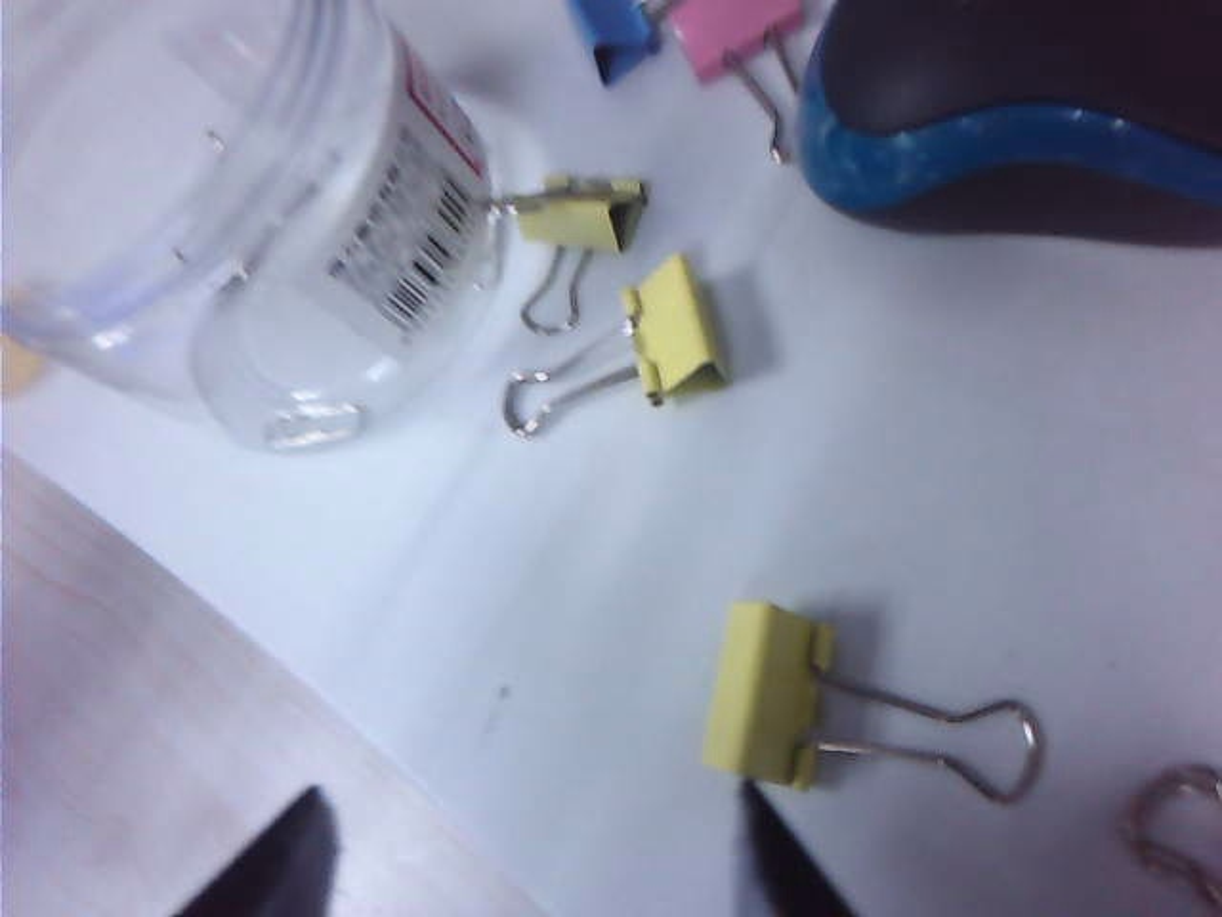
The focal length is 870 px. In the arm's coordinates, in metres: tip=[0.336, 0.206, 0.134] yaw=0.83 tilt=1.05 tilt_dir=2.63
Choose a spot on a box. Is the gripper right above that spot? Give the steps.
Box: pixel (231, 191)
Going straight down, the gripper lands at: (695, 823)
Error right in the image ≈ -0.061 m
Error up in the image ≈ 0.098 m
Image right, in the arm's axes = (cos(yaw), sin(yaw)) = (cos(0.83), sin(0.83)) = (0.675, 0.738)
Image up, in the arm's axes = (-sin(yaw), cos(yaw)) = (-0.738, 0.675)
Move = error right × image right + error up × image up = -0.061 × (0.675, 0.738) + 0.098 × (-0.738, 0.675) = (-0.113, 0.021) m
Target = tip + move = (0.336, 0.206) + (-0.113, 0.021) = (0.223, 0.227) m
Distance to move = √((-0.113)² + 0.021²) = 0.115 m
Lined up (within 0.02 m)? 0.115 ≥ 0.02, so no
